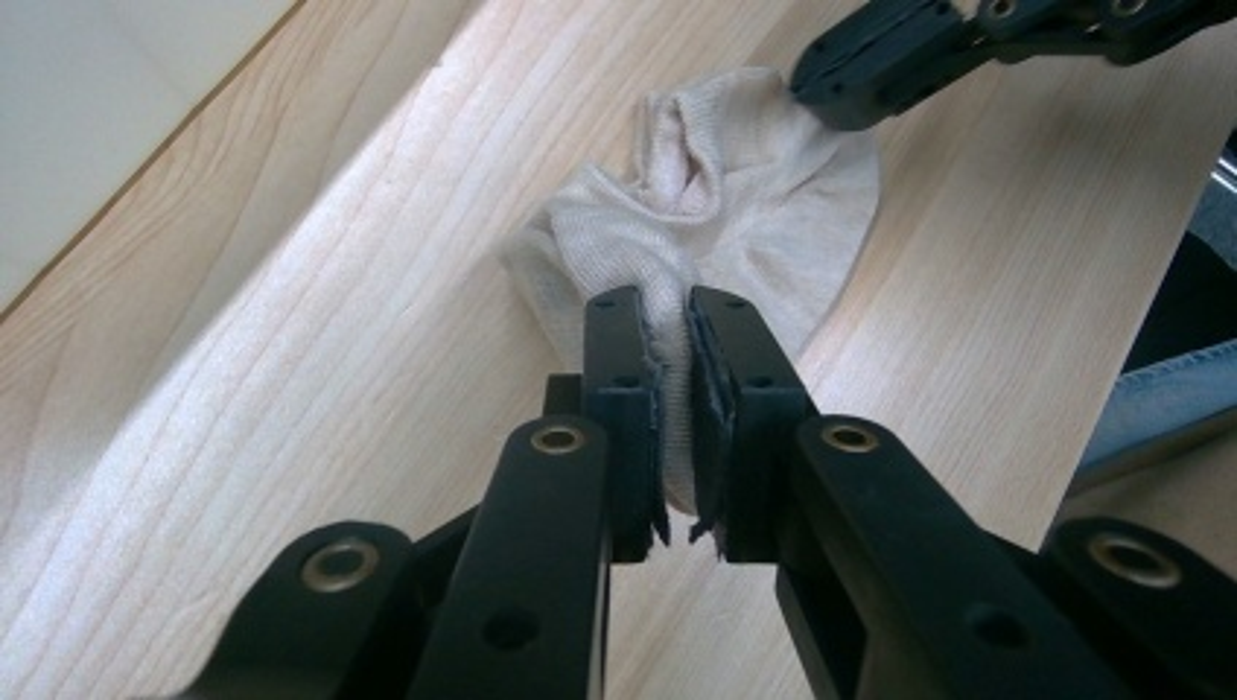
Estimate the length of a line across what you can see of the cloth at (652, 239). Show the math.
Actual size: about 8.3 cm
Edge pixels: (567, 182), (804, 342)
Size in pixels = sqrt((804 - 567)^2 + (342 - 182)^2) = 286 px
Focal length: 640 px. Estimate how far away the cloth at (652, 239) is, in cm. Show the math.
Distance = focal length * actual size / size in pixels = 640 * 8.3 / 286 = 18.6 cm
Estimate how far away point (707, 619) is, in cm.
17.2
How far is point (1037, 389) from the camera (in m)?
0.20
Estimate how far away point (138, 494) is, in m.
0.16
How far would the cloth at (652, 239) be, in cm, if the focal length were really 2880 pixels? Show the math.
Distance = focal length * actual size / size in pixels = 2880 * 8.3 / 286 = 83.6 cm
